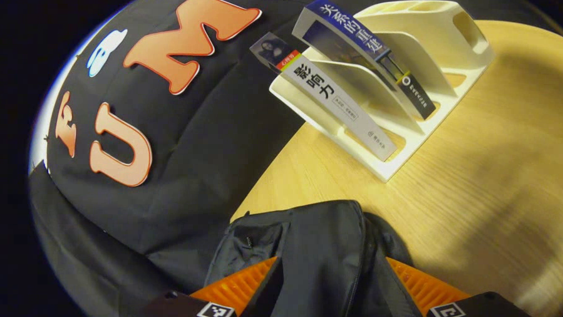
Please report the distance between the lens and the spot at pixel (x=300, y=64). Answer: The camera is 193 mm from the spot at pixel (x=300, y=64).
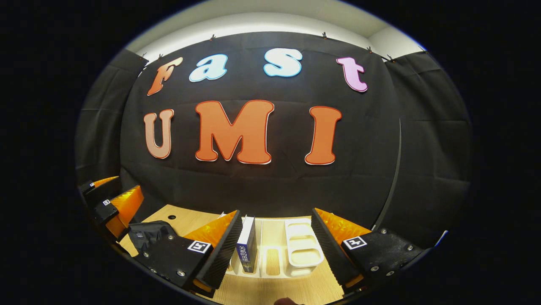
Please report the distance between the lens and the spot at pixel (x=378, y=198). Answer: The camera is 644 mm from the spot at pixel (x=378, y=198).
